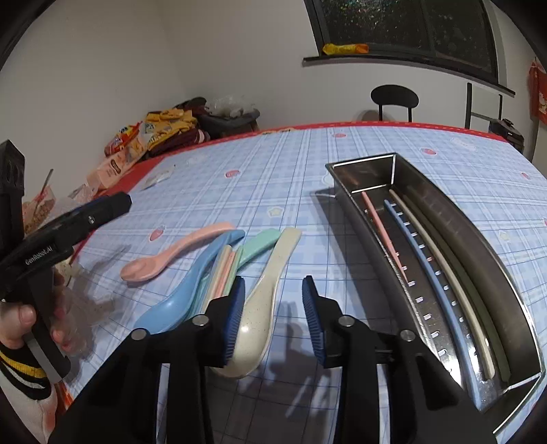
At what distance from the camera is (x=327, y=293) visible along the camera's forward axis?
0.16 metres

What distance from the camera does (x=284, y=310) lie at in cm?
15.4

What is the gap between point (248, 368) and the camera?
112 mm

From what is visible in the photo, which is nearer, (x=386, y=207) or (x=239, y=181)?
(x=386, y=207)

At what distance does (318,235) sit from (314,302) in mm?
116

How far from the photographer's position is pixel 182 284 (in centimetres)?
16.5

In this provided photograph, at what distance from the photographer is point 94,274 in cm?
24.0

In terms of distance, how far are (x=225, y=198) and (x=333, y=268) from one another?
18.8cm

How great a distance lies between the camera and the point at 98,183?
0.53 metres

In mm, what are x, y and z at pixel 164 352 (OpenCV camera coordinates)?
(-41, 49, 63)

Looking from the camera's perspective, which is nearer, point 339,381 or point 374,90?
point 339,381

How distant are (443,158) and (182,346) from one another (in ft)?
1.36

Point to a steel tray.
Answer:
[461,232]

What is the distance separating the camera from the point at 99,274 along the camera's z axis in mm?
238

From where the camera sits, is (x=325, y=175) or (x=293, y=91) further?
(x=293, y=91)

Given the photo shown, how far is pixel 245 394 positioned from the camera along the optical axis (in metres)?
0.11

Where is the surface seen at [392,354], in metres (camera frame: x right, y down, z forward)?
(0.048, 0.050, 0.062)

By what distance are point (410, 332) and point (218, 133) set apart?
1.06 m

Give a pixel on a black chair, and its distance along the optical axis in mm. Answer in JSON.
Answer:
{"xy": [395, 99], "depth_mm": 748}
